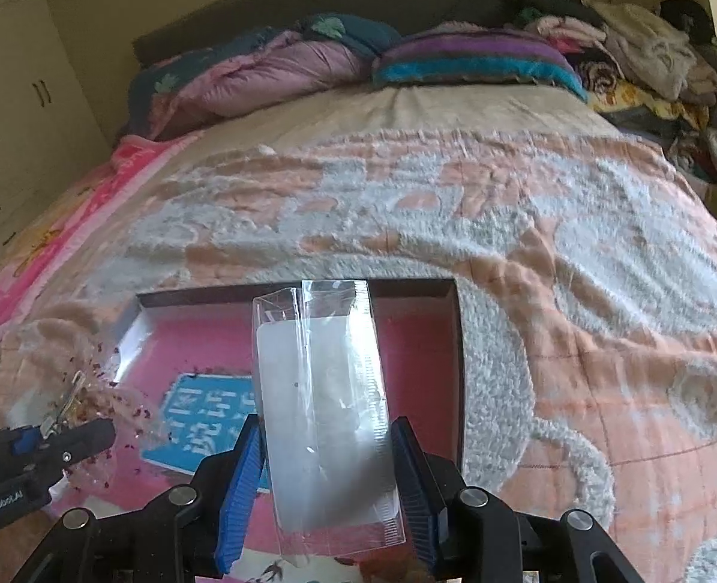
Query: camera to the spot at pixel <600, 326> distance pls
Result: Around 236 mm
Query: How long would a straight line from the spot at pixel <582, 335> to the spot at pixel <600, 326> be?
Result: Around 21 mm
Query: camera to the spot at pixel <425, 327> distance pls
Result: Around 268 mm
Query: What's the depth to the spot at pixel <441, 377>?
Result: Around 234 mm
Query: Is the spot at pixel <480, 472> less than 100 mm out from the lens? True or false?
Result: False
Query: How distant is the spot at pixel <333, 473> from the spot at pixel <425, 327>?
Result: Around 178 mm
